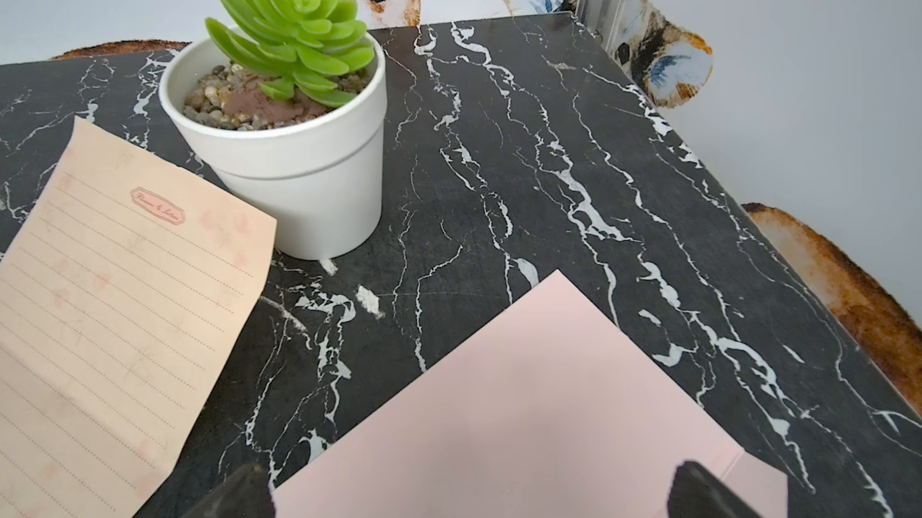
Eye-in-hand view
am I lined up on the pink envelope at pixel [504, 417] to within 0.028 metres
Answer:
Nope.
how far left-right is the unfolded letter paper at pixel [58, 352] relative to the hand
Reply in plain English.
Answer:
For the fingers to line up with the unfolded letter paper at pixel [58, 352], the hand should shift 0.182 metres to the left.
Tell me whether the jaws would still fall short of the unfolded letter paper at pixel [58, 352] once pushed 0.035 metres along their axis.
Answer:
Yep.
How far to go forward till I'm level with the pink envelope at pixel [504, 417]? Reply in plain English.
Answer:
Measured along the approach axis, the fingertips are short of the pink envelope at pixel [504, 417] by 0.067 metres.
